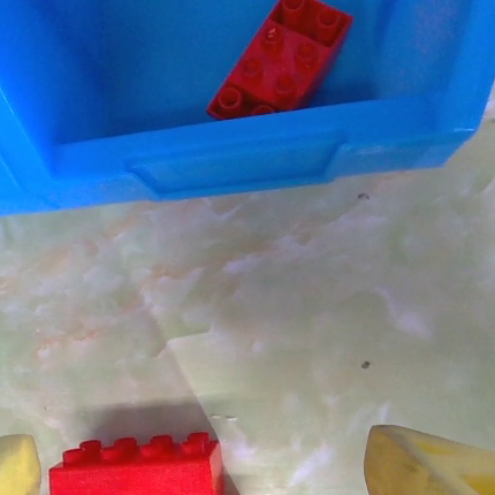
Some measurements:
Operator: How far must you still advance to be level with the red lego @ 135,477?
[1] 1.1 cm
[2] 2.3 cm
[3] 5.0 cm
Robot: [3]
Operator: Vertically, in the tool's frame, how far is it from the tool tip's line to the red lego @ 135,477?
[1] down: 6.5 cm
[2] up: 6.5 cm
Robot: [1]
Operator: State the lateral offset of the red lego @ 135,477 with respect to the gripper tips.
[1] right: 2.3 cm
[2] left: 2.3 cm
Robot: [2]
